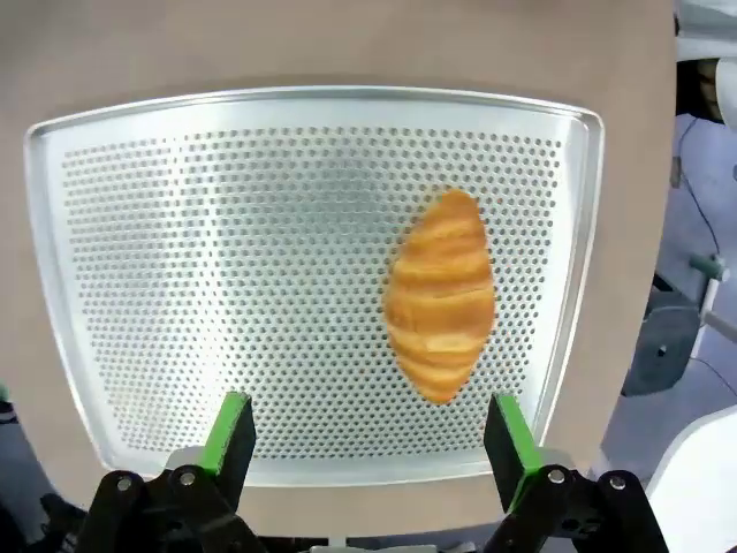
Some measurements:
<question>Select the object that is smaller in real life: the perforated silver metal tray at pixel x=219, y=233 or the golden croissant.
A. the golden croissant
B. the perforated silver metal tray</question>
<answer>A</answer>
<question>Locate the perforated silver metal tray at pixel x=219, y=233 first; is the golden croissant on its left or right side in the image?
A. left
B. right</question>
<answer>B</answer>
